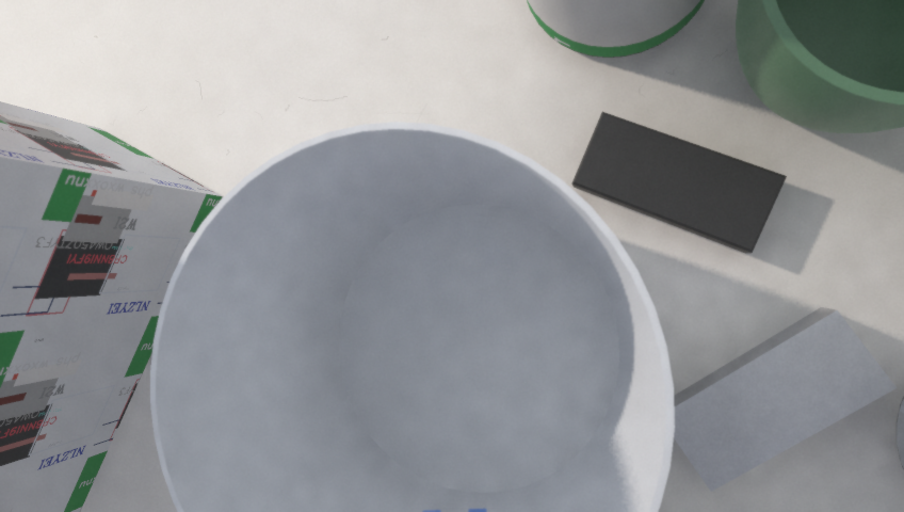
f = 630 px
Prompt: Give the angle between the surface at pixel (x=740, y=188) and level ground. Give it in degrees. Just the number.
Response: 0

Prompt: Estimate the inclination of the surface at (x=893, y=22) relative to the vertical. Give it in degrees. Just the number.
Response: 90

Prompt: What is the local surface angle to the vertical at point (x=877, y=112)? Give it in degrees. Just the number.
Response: 1

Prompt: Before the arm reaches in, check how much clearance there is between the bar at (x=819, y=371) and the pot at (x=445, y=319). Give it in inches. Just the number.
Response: 0.4

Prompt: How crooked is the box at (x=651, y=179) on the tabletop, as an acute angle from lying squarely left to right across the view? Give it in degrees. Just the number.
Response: 23

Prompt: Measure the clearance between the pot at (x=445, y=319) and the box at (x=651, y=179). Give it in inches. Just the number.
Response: 0.5

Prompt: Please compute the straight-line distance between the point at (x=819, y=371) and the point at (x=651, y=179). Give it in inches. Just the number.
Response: 3.1

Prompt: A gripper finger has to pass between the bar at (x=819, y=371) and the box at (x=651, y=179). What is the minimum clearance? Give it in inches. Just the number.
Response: 1.1

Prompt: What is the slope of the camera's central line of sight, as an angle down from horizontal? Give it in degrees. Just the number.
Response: 75

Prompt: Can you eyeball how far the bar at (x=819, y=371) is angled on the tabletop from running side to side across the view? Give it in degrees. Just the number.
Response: 34

